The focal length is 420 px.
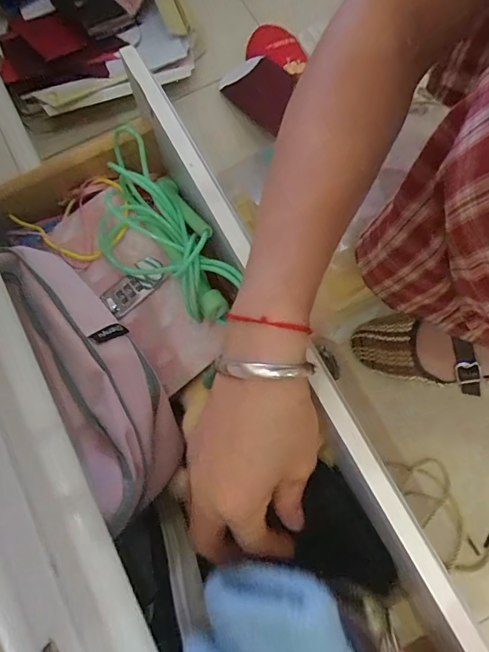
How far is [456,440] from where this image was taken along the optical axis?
52.0 cm

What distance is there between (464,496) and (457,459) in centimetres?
4.1

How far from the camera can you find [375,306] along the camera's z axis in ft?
1.783

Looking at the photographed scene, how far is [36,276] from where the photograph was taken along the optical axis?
0.299 metres

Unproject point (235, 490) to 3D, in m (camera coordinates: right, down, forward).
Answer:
(-0.005, 0.086, 0.221)

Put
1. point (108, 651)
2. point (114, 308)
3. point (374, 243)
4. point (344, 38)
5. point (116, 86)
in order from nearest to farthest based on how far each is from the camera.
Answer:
point (108, 651), point (344, 38), point (114, 308), point (374, 243), point (116, 86)

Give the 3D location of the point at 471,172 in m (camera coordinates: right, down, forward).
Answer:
(0.105, -0.071, 0.195)

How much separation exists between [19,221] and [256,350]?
268 mm

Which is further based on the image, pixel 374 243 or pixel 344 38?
pixel 374 243

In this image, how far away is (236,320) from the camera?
0.754 feet

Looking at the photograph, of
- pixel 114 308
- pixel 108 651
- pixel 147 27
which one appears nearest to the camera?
pixel 108 651

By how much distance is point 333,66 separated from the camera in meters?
0.250

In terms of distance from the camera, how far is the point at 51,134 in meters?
0.610

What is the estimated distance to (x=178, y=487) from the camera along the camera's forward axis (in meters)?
0.315

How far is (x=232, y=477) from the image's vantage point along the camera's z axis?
220mm

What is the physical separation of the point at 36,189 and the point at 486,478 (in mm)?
573

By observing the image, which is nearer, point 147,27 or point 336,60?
point 336,60

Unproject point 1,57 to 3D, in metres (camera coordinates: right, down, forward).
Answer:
(-0.334, -0.370, 0.582)

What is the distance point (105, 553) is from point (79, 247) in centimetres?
23.4

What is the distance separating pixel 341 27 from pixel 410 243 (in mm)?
158

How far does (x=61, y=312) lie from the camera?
297 mm

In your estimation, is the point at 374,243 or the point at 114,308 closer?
the point at 114,308

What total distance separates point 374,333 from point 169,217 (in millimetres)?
310
